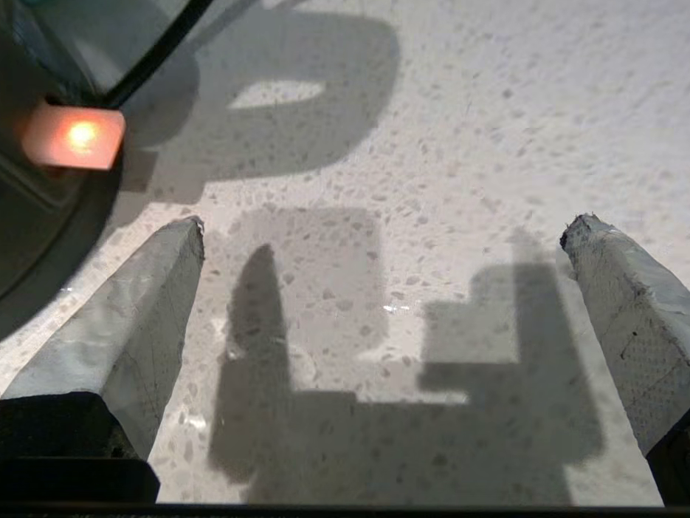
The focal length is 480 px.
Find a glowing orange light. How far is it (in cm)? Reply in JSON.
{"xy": [74, 138], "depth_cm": 13.2}
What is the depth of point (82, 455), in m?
0.070
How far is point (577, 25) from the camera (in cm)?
19.4
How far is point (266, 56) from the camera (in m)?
0.203
